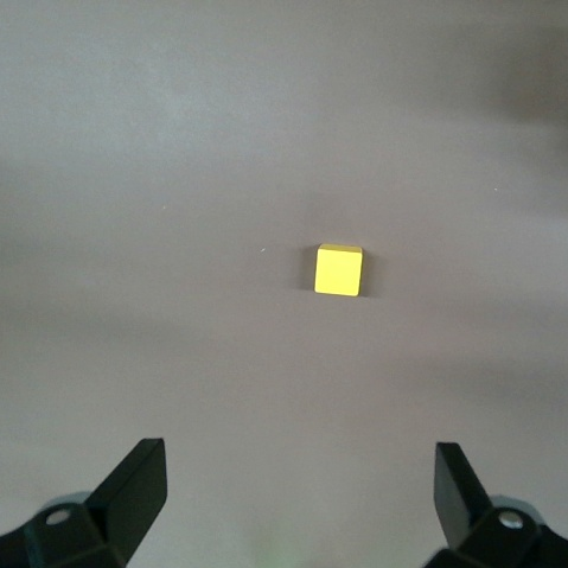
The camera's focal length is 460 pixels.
The forward distance from the fingertips along the gripper's axis to the small bright yellow cube is 35.6 cm.
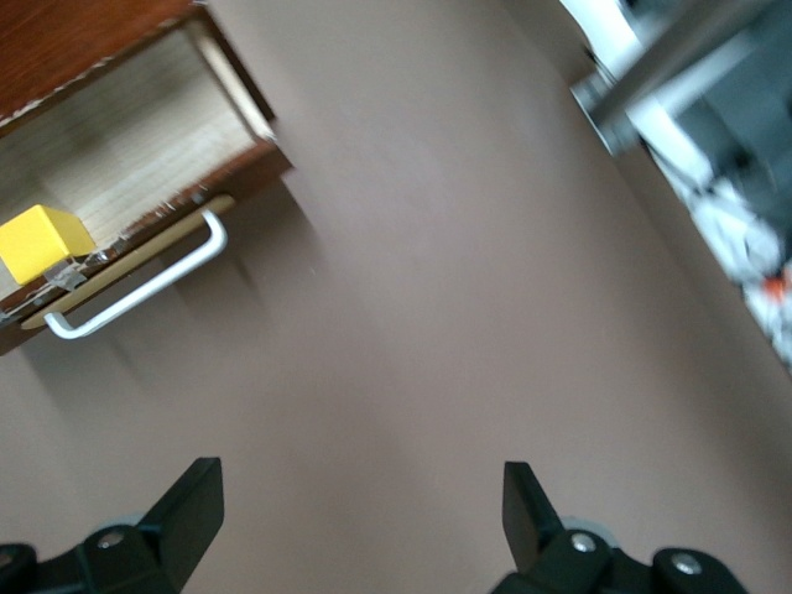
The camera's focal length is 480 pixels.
The forward distance from the fingertips along the gripper's axis to the white handle is 26.0 cm.
